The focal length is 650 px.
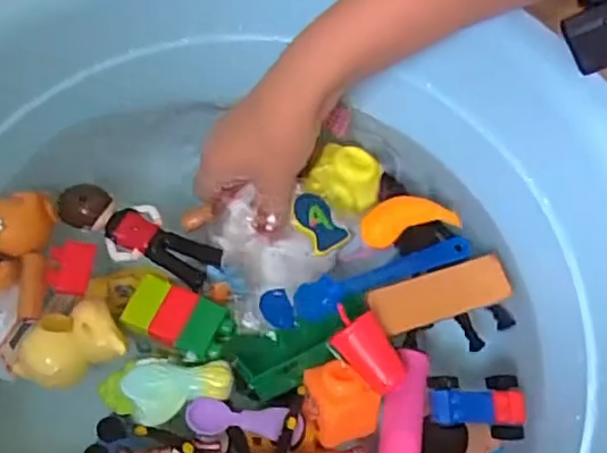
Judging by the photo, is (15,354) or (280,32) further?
(280,32)

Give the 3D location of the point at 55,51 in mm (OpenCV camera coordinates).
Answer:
(-151, -106, 390)

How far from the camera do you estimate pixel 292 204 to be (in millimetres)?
409

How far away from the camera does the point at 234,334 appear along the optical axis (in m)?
0.390

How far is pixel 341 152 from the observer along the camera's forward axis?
1.427ft

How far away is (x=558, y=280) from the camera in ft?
1.252

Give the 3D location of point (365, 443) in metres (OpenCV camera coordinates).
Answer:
(0.037, 0.130, 0.392)

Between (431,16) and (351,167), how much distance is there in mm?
126

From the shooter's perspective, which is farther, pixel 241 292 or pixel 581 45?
pixel 241 292

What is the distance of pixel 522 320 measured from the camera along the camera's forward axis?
40.9 cm

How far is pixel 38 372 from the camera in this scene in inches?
15.08

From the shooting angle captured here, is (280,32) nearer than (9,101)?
No

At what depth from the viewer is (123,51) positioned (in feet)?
1.359

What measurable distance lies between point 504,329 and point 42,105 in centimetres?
32.7

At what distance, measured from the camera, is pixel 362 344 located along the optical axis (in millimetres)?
373

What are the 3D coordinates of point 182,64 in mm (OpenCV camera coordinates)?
(-83, -111, 439)

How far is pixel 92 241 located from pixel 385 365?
0.202 m

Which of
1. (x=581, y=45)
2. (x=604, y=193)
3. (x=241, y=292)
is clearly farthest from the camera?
(x=241, y=292)

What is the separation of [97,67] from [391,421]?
287 mm

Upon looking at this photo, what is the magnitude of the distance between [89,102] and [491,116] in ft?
0.852

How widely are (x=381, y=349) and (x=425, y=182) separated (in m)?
0.136

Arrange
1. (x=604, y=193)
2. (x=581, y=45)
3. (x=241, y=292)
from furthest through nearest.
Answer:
(x=241, y=292) > (x=604, y=193) > (x=581, y=45)

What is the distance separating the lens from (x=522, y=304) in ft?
1.348
